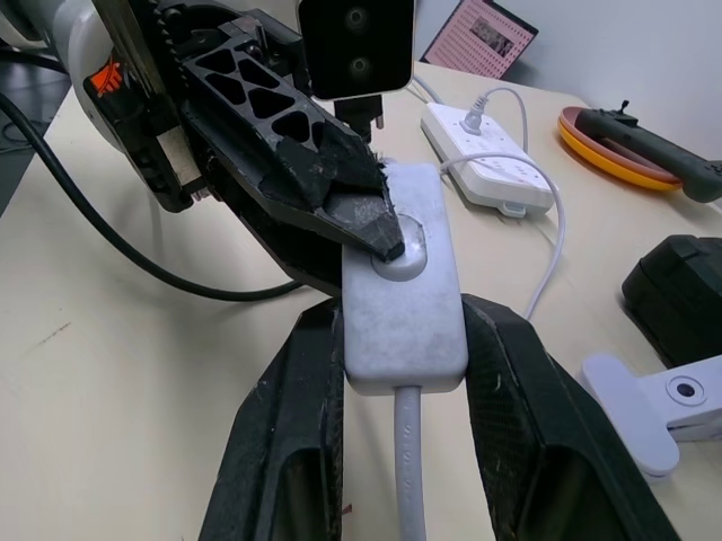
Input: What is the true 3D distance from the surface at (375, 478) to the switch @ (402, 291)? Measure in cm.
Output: Around 13.6 cm, point to point.
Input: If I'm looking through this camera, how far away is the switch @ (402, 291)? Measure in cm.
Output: I'd say 9.0 cm.
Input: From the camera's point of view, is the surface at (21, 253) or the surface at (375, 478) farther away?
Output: The surface at (21, 253) is the farther one.
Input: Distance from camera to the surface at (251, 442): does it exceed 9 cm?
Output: No
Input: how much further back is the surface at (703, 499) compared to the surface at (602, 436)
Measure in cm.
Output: About 17.6 cm further away.
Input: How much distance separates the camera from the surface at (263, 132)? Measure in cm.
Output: The surface at (263, 132) sits about 9.3 cm away.
